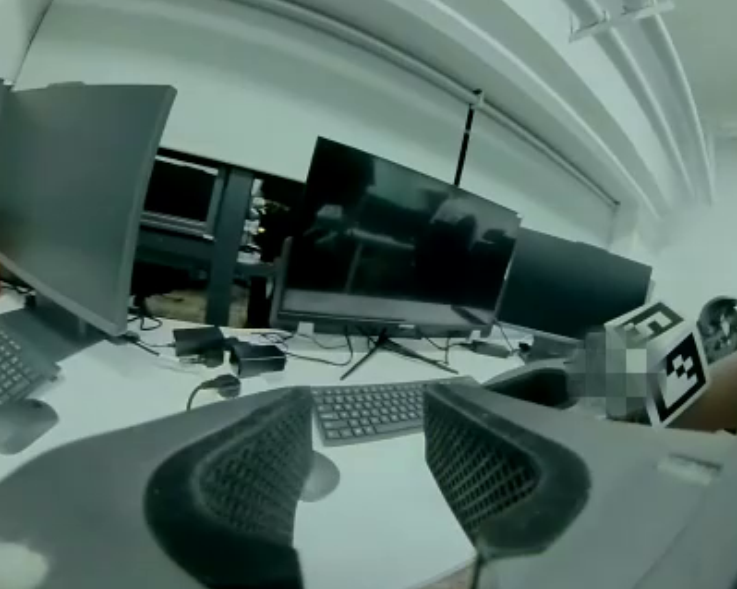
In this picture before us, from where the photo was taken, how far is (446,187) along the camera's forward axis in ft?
1.960

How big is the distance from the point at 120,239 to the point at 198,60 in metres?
0.785

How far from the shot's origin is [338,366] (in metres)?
0.638

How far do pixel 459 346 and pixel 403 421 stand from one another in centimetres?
52.3

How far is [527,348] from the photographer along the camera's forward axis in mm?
994

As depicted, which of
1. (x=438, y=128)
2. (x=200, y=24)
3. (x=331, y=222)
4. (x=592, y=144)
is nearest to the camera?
(x=331, y=222)

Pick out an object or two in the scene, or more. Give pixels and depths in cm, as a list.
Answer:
- keyboard (370, 414): 47.5 cm

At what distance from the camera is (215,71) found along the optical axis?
0.650 metres

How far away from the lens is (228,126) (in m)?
0.729

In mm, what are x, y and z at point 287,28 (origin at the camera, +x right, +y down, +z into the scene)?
(-293, -896, 676)

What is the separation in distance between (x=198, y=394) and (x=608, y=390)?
0.510 metres

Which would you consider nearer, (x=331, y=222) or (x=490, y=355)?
(x=331, y=222)

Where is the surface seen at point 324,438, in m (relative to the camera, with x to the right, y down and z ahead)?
(-0.066, 0.215, 0.400)

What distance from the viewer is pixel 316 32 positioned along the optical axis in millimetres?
715

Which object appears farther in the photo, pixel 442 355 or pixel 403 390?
pixel 442 355

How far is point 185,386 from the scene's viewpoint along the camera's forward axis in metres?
0.422

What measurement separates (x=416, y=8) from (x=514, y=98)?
0.607 metres

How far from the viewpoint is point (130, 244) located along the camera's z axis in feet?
0.924
